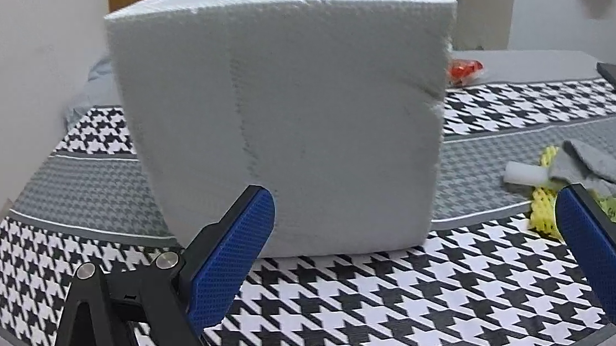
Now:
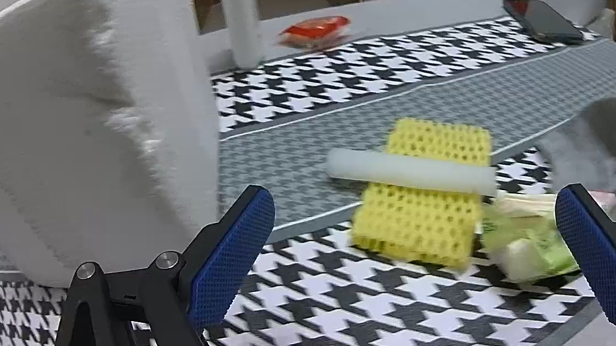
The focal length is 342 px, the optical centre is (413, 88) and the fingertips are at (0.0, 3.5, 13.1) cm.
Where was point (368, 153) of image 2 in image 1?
[533, 168]
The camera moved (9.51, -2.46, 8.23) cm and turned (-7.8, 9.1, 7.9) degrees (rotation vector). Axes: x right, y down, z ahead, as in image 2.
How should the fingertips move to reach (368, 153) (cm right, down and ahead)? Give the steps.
Same point in image 1: (533, 168)
Lens distortion: too large to triangulate
Depth ≈ 21.2 cm
Right of the camera ≈ -2.8 cm
Down from the camera ≈ 4.2 cm
Offset = (right, down, depth) - fingertips = (-2.8, 4.2, 21.2) - (0.0, 3.5, 13.1) = (-2.8, 0.7, 8.1) cm
Is that point where the fingertips would close? no
